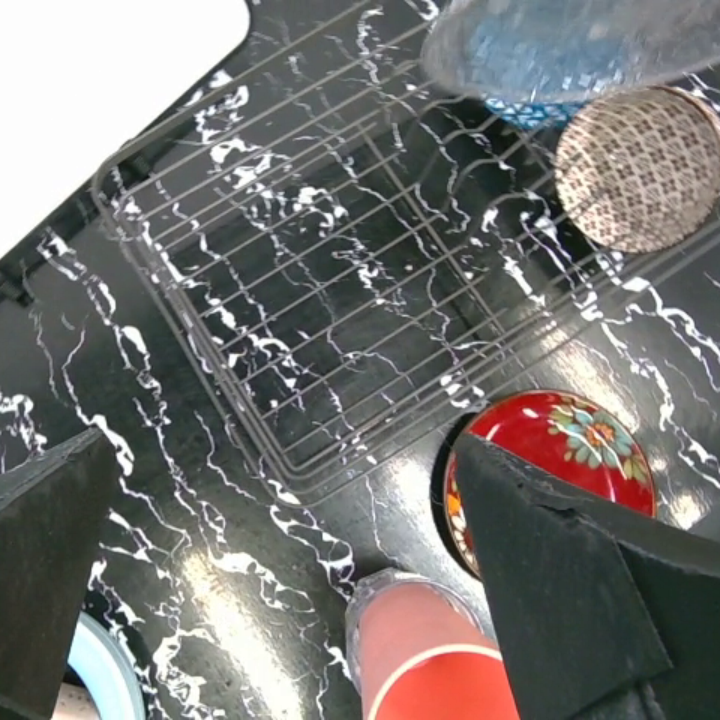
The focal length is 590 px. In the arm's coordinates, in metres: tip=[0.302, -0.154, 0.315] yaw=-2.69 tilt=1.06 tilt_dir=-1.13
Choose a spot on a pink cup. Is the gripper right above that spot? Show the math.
Pink cup: pixel (404, 615)
Going straight down, the gripper lands at: (283, 466)
Offset right in the picture ≈ 0.066 m
Offset up in the picture ≈ -0.082 m
Picture right, in the arm's axes = (cos(yaw), sin(yaw)) = (cos(-2.69), sin(-2.69)) = (-0.900, -0.436)
Picture up, in the arm's axes = (-sin(yaw), cos(yaw)) = (0.436, -0.900)
Move = offset right * picture right + offset up * picture up = 0.066 * (-0.900, -0.436) + (-0.082) * (0.436, -0.900) = (-0.095, 0.045) m
Goal = tip + move = (0.302, -0.154) + (-0.095, 0.045) = (0.207, -0.109) m
Distance to move = sqrt((-0.095)^2 + 0.045^2) = 0.105 m
Lined up (within 0.02 m)? 0.105 >= 0.02, so no
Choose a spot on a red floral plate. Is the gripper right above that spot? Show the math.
Red floral plate: pixel (557, 431)
Going straight down, the gripper lands at: (283, 466)
Offset right in the picture ≈ 0.209 m
Offset up in the picture ≈ 0.028 m
Picture right, in the arm's axes = (cos(yaw), sin(yaw)) = (cos(-2.69), sin(-2.69)) = (-0.900, -0.436)
Picture up, in the arm's axes = (-sin(yaw), cos(yaw)) = (0.436, -0.900)
Move = offset right * picture right + offset up * picture up = 0.209 * (-0.900, -0.436) + 0.028 * (0.436, -0.900) = (-0.176, -0.116) m
Goal = tip + move = (0.302, -0.154) + (-0.176, -0.116) = (0.126, -0.270) m
Distance to move = sqrt((-0.176)^2 + (-0.116)^2) = 0.211 m
Lined up (within 0.02 m)? 0.211 >= 0.02, so no
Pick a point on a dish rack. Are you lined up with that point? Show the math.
Dish rack: pixel (360, 258)
Going straight down, the gripper lands at: (283, 466)
Offset right in the picture ≈ 0.061 m
Offset up in the picture ≈ 0.166 m
Picture right, in the arm's axes = (cos(yaw), sin(yaw)) = (cos(-2.69), sin(-2.69)) = (-0.900, -0.436)
Picture up, in the arm's axes = (-sin(yaw), cos(yaw)) = (0.436, -0.900)
Move = offset right * picture right + offset up * picture up = 0.061 * (-0.900, -0.436) + 0.166 * (0.436, -0.900) = (0.017, -0.176) m
Goal = tip + move = (0.302, -0.154) + (0.017, -0.176) = (0.319, -0.330) m
Distance to move = sqrt(0.017^2 + (-0.176)^2) = 0.177 m
Lined up (within 0.02 m)? 0.177 >= 0.02, so no
